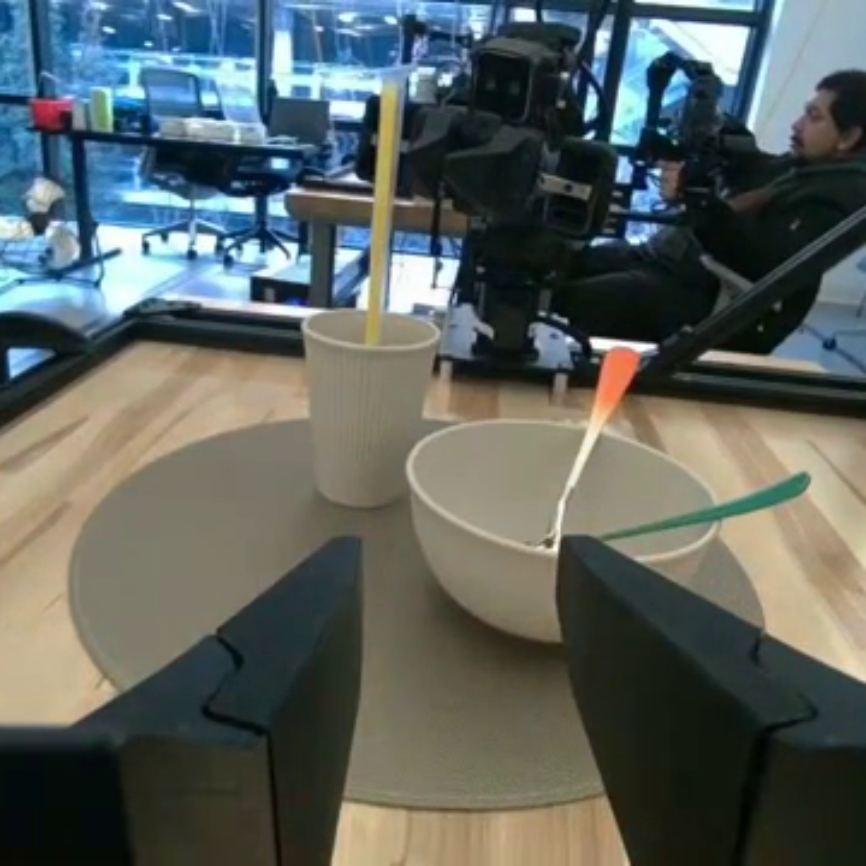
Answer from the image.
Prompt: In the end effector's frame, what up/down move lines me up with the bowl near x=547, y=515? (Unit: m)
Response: 0.137 m down

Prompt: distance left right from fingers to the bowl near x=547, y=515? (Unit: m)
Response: 0.076 m to the right

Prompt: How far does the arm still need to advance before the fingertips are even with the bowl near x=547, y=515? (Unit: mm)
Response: about 308 mm

